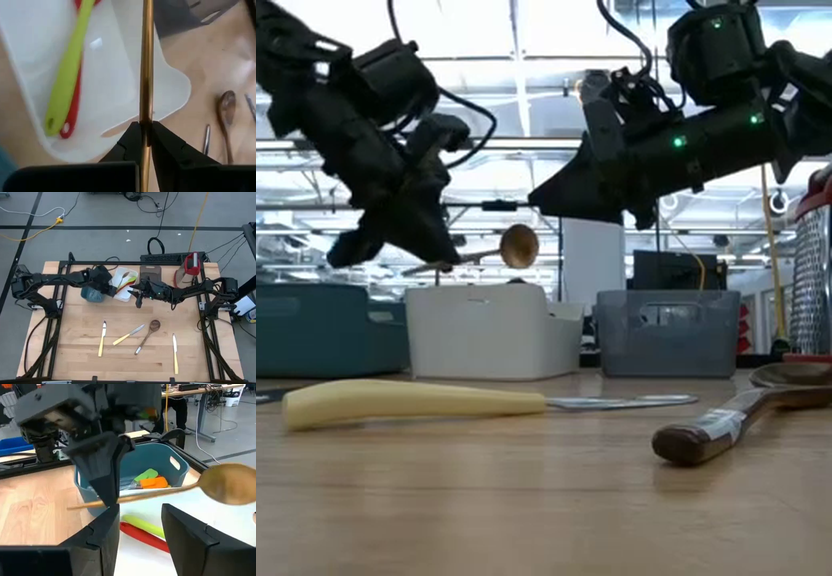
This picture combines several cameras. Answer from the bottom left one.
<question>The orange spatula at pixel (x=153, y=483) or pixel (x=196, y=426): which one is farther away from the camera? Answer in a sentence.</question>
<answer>Pixel (x=196, y=426) is further.</answer>
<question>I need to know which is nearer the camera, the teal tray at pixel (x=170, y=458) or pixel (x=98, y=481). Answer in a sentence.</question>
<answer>Pixel (x=98, y=481) is closer.</answer>
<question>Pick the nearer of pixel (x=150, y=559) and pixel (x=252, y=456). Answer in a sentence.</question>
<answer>It's pixel (x=150, y=559).</answer>
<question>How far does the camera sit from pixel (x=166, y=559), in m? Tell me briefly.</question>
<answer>Depth: 0.246 m.</answer>
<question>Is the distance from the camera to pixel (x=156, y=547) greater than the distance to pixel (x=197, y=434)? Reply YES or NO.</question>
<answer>NO</answer>
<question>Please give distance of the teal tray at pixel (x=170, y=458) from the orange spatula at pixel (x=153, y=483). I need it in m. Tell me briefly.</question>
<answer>Just about 0.068 m.</answer>
